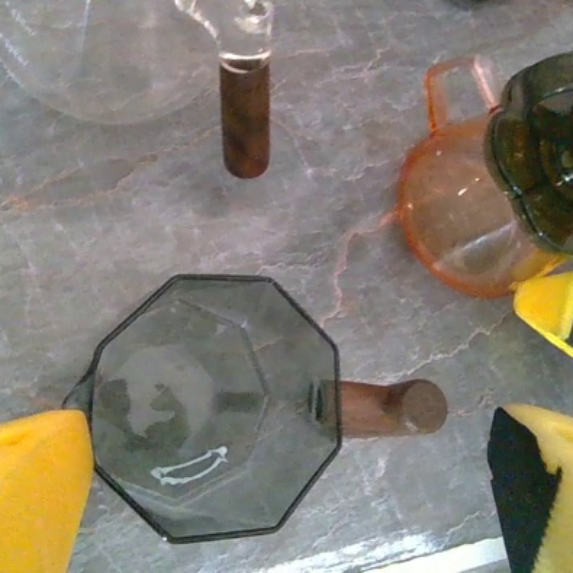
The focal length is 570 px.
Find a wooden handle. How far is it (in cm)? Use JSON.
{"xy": [245, 79], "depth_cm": 22.5}
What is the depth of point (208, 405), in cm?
17.5
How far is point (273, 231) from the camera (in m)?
0.303
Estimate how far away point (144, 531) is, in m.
0.245
